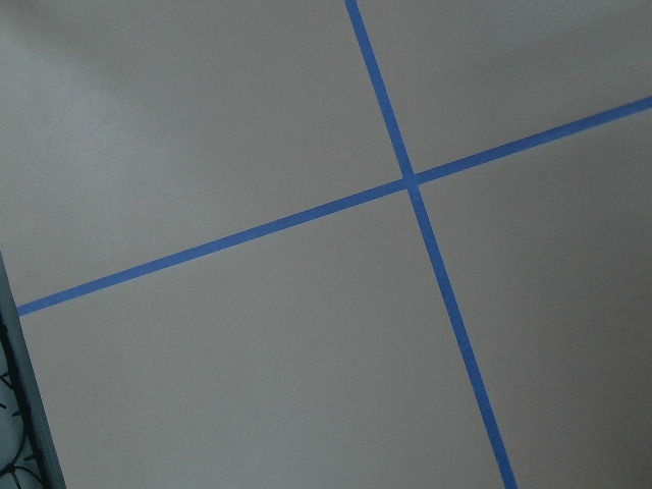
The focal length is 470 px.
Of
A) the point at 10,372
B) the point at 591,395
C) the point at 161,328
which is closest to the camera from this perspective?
the point at 591,395

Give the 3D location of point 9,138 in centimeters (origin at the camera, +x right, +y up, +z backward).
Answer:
(-31.5, 10.9, -46.9)

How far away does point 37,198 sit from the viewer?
463mm

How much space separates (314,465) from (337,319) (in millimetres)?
132

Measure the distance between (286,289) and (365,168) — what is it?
130 millimetres

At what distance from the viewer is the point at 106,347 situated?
0.451 m

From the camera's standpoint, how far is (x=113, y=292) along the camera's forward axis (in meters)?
0.451

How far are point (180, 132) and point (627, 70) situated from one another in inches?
15.59

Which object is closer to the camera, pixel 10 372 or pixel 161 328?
pixel 161 328

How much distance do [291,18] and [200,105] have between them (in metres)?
0.116

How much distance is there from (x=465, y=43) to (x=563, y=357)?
28.3 centimetres

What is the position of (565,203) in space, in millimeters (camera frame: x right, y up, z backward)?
(203, 37, -402)

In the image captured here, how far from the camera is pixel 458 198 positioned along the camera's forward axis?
413 millimetres

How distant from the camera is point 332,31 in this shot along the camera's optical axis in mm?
430

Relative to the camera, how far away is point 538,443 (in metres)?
0.401

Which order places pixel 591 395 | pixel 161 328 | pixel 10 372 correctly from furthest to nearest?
pixel 10 372 → pixel 161 328 → pixel 591 395

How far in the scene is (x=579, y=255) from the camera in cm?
40.0

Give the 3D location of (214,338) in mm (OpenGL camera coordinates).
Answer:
(-104, -84, -438)

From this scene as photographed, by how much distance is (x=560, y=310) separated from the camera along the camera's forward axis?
401mm

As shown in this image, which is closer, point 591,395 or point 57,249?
point 591,395

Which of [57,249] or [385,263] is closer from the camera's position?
[385,263]

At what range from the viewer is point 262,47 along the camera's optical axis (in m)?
0.438

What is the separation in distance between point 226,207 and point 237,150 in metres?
0.054
